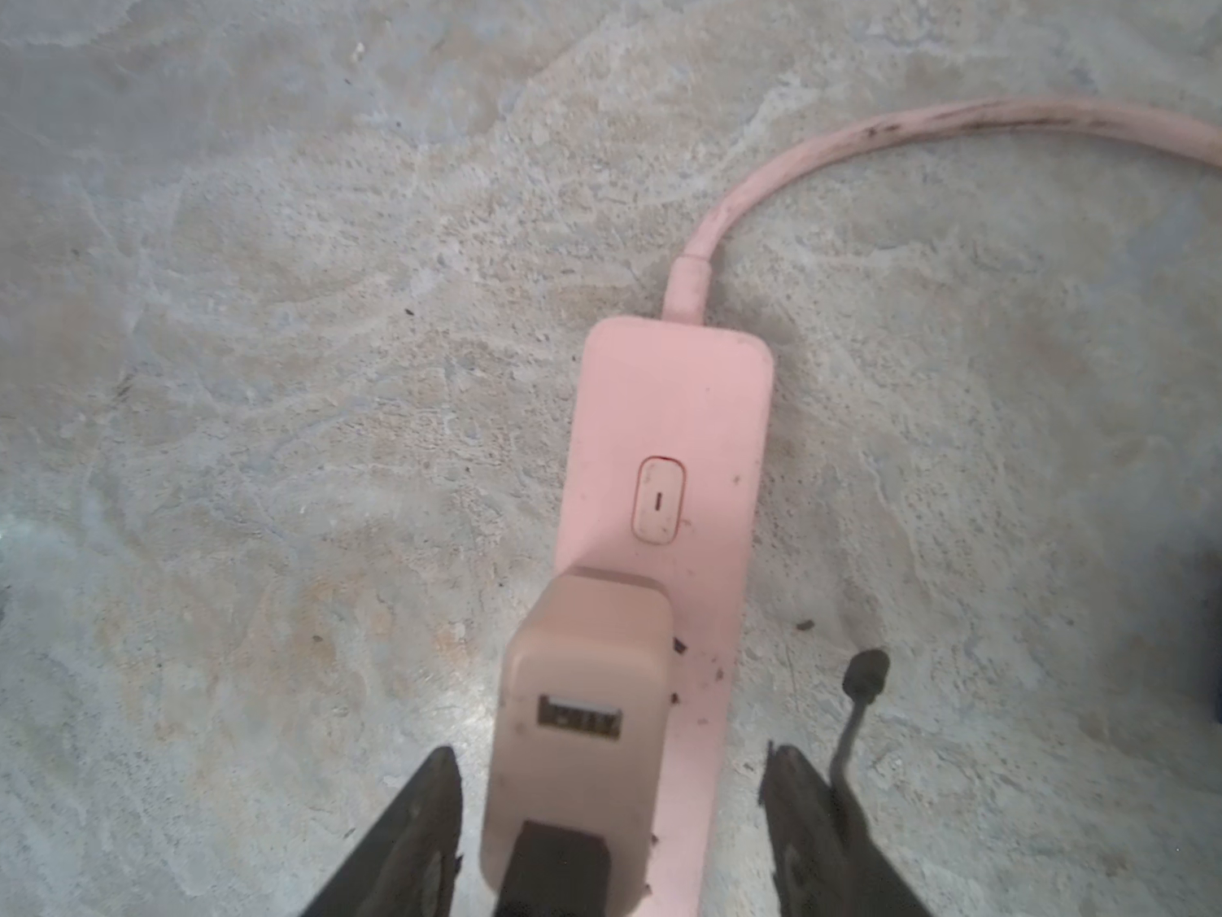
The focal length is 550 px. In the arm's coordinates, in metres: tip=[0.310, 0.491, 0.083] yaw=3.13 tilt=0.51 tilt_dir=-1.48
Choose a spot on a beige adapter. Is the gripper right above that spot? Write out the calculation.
Beige adapter: at (589, 654)
Spot straight below the gripper: (614, 771)
Gap right in the image ~ -0.003 m
Gap up in the image ~ 0.023 m
Image right, in the arm's axes = (cos(yaw), sin(yaw)) = (cos(3.13), sin(3.13)) = (-1.000, 0.012)
Image up, in the arm's axes = (-sin(yaw), cos(yaw)) = (-0.012, -1.000)
Move = gap right * image right + gap up * image up = -0.003 * (-1.000, 0.012) + 0.023 * (-0.012, -1.000) = (0.003, -0.023) m
Target = tip + move = (0.310, 0.491) + (0.003, -0.023) = (0.313, 0.468) m
Distance to move = sqrt(0.003**2 + (-0.023)**2) = 0.023 m
Lined up (within 0.02 m)? 0.023 >= 0.02, so no
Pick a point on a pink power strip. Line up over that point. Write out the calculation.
Pink power strip: at (675, 382)
Spot straight below the gripper: (614, 771)
Gap right in the image ~ 0.011 m
Gap up in the image ~ 0.068 m
Image right, in the arm's axes = (cos(yaw), sin(yaw)) = (cos(3.13), sin(3.13)) = (-1.000, 0.012)
Image up, in the arm's axes = (-sin(yaw), cos(yaw)) = (-0.012, -1.000)
Move = gap right * image right + gap up * image up = 0.011 * (-1.000, 0.012) + 0.068 * (-0.012, -1.000) = (-0.012, -0.068) m
Target = tip + move = (0.310, 0.491) + (-0.012, -0.068) = (0.298, 0.423) m
Distance to move = sqrt((-0.012)**2 + (-0.068)**2) = 0.069 m
Lined up before moving (within 0.02 m)? 0.069 >= 0.02, so no
